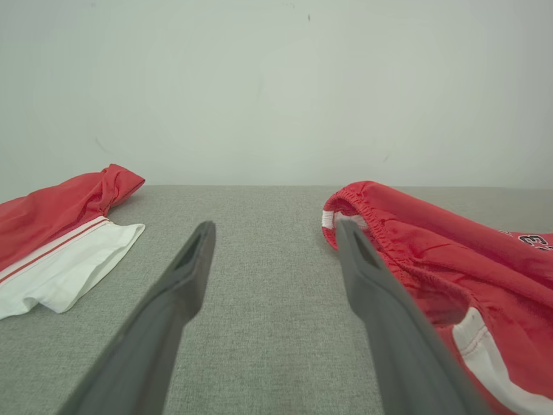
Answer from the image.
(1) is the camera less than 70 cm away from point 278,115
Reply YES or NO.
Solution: YES.
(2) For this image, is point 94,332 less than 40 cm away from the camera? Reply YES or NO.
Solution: YES.
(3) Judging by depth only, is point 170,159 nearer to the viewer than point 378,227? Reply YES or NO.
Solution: NO.
